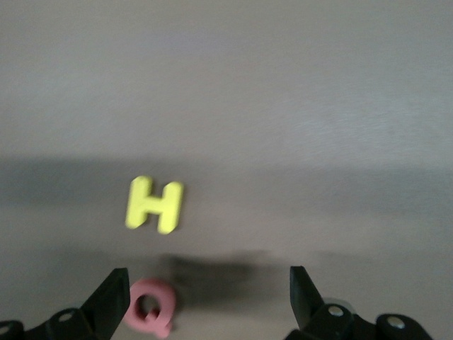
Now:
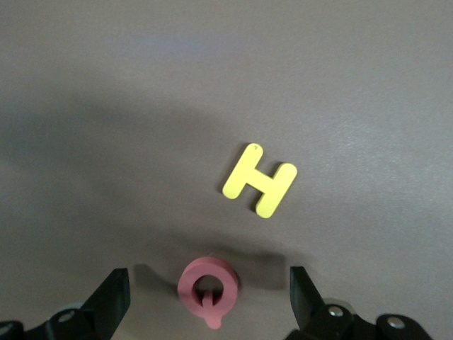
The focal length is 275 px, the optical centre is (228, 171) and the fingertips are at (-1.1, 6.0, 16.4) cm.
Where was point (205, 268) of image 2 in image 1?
[143, 289]
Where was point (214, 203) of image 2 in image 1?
[125, 236]
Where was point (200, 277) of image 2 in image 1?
[140, 296]
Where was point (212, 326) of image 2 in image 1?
[161, 336]
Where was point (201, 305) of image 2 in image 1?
[147, 321]
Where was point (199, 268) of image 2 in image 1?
[138, 289]
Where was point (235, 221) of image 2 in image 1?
[150, 244]
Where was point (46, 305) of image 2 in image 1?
out of view
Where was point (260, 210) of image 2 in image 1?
[163, 229]
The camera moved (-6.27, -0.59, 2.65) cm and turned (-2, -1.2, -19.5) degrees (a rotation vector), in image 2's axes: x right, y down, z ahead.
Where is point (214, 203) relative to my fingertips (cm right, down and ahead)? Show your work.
Same point in image 1: (125, 236)
Lens distortion: small
Without the rotation = (125, 236) rotated by (2, 1.2, 19.5) degrees = (118, 189)
Disparity in x = 118 - 214 = -96 px
Pixels from centre = 118 - 228 = -110 px
Depth = (focal length * move right - pixels from centre * move ahead) / disparity = (275 * (-6.27) - (-110) * 2.65) / (-96) = (-1724.25 - (-291.5)) / (-96) = -1432.75 / (-96) = 14.9 cm
Right of the camera = (x - centre x) * depth / focal length = (214 - 228) * 14.9 / 275 = -0.8 cm
Down from the camera = (y - centre y) * depth / focal length = (203 - 171) * 14.9 / 275 = 1.7 cm
From the fingertips = (right, down, depth) - fingertips = (-0.8, 1.7, 14.9) - (-1.1, 6.0, 16.4) = (0.3, -4.3, -1.5) cm
Between the fingers? no
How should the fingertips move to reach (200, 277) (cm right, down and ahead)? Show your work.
Same point in image 1: (140, 296)
Lens distortion: small
Without the rotation = (140, 296) rotated by (2, 1.2, 19.5) degrees = (113, 249)
Disparity in x = 113 - 200 = -87 px
Pixels from centre = 113 - 228 = -115 px
Depth = (focal length * move right - pixels from centre * move ahead) / disparity = (275 * (-6.27) - (-115) * 2.65) / (-87) = (-1724.25 - (-304.75)) / (-87) = -1419.5 / (-87) = 16.3 cm
Right of the camera = (x - centre x) * depth / focal length = (200 - 228) * 16.3 / 275 = -1.7 cm
Down from the camera = (y - centre y) * depth / focal length = (277 - 171) * 16.3 / 275 = 6.3 cm
From the fingertips = (right, down, depth) - fingertips = (-1.7, 6.3, 16.3) - (-1.1, 6.0, 16.4) = (-0.6, 0.3, -0.1) cm
Between the fingers? yes
